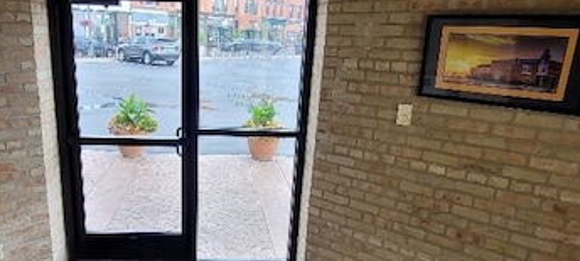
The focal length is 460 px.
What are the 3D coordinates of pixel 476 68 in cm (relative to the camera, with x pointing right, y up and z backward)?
(95, 31, -256)

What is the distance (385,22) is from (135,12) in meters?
1.69

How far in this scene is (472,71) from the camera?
257 centimetres

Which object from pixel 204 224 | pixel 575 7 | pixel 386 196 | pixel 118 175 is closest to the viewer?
pixel 575 7

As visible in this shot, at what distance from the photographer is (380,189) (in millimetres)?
2957

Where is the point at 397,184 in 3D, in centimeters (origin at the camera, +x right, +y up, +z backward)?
(64, -34, -289)

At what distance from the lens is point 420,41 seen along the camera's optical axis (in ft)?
8.96

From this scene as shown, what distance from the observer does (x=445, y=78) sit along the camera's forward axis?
2653mm

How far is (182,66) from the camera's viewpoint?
3291mm

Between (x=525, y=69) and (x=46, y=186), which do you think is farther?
(x=46, y=186)

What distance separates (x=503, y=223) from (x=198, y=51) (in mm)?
2210

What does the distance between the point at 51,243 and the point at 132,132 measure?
100 centimetres

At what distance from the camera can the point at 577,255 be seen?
243 centimetres

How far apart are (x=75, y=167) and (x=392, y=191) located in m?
2.31

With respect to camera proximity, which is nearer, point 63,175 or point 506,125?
point 506,125

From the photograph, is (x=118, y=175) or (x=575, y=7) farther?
(x=118, y=175)

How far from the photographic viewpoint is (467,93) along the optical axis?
8.53 feet

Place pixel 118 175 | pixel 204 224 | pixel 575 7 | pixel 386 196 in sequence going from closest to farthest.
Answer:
pixel 575 7
pixel 386 196
pixel 118 175
pixel 204 224

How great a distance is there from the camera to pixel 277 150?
4199 millimetres

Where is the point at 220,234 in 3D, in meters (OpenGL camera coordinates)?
(-0.66, -0.97, -4.11)

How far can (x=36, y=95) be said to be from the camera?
2803mm

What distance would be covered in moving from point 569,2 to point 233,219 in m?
3.14

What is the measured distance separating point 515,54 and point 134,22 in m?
2.37
